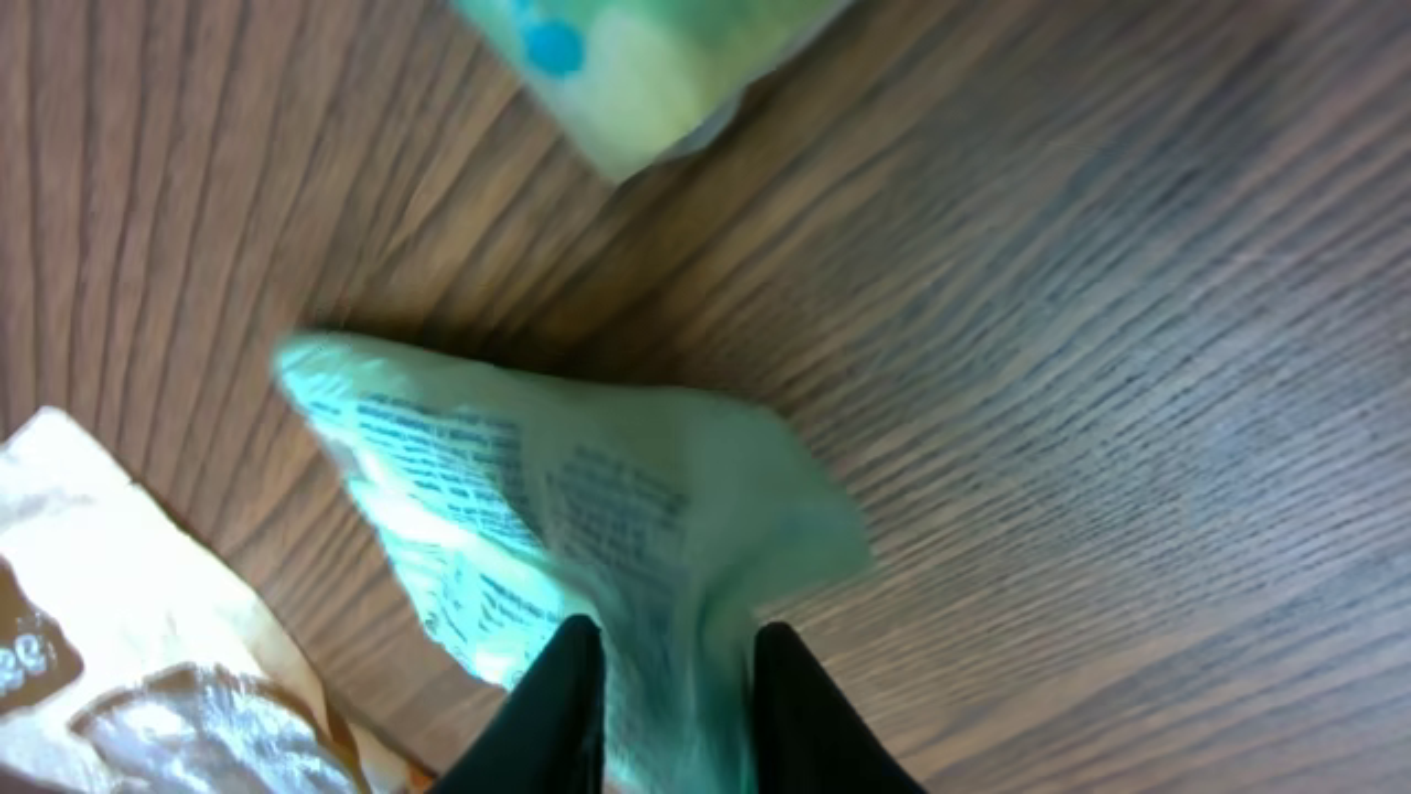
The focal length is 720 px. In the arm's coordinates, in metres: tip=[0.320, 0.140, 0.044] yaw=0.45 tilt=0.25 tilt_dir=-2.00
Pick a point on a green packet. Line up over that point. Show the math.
Green packet: at (516, 481)
Going straight down, the gripper lands at: (747, 455)
Error right in the image ~ -0.034 m
Error up in the image ~ 0.005 m (as if seen from straight overhead; perspective puts the point's pixel below the landing spot)
Image right, in the arm's axes = (cos(yaw), sin(yaw)) = (cos(0.45), sin(0.45)) = (0.900, 0.435)
Image up, in the arm's axes = (-sin(yaw), cos(yaw)) = (-0.435, 0.900)
Move = error right * image right + error up * image up = -0.034 * (0.900, 0.435) + 0.005 * (-0.435, 0.900) = (-0.033, -0.010) m
Target = tip + move = (0.320, 0.140) + (-0.033, -0.010) = (0.287, 0.130) m
Length of the move = sqrt((-0.033)**2 + (-0.010)**2) = 0.034 m
Lined up before the move (within 0.02 m)? 0.034 >= 0.02, so no
